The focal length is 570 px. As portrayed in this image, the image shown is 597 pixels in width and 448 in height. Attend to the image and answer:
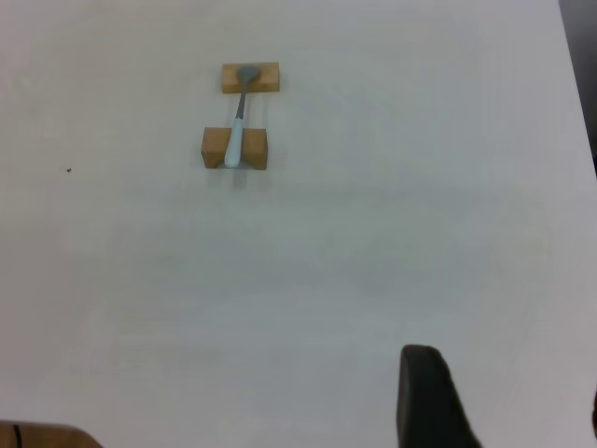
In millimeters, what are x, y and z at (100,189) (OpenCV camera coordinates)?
(-192, -39, 567)

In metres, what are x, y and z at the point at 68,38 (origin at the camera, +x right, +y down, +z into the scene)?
(-0.265, -0.224, 0.674)

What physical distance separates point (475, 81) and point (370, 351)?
0.330m

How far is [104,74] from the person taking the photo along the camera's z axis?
644mm

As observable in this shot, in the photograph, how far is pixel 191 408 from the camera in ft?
1.506

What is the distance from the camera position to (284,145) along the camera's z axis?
0.589 meters

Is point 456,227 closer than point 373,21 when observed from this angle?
Yes

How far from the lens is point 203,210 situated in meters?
0.551

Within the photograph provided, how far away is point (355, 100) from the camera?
2.019 feet

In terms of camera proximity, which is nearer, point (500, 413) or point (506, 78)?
point (500, 413)

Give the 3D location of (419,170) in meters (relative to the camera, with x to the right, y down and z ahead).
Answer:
(0.125, -0.058, 0.568)

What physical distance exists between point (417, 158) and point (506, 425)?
0.860 feet

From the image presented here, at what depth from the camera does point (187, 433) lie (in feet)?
1.475

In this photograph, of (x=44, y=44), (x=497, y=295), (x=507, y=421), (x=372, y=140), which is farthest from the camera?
(x=44, y=44)

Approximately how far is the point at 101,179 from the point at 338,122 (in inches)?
9.84

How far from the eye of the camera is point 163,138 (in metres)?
0.596

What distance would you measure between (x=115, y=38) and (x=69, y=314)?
343mm

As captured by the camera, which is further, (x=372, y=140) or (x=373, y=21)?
(x=373, y=21)

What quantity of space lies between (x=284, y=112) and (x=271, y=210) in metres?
0.124

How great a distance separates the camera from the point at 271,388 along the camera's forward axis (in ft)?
1.524

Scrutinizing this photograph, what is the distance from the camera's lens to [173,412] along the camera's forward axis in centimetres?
45.8

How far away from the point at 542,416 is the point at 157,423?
30.3cm

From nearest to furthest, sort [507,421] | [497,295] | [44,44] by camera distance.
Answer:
[507,421] → [497,295] → [44,44]
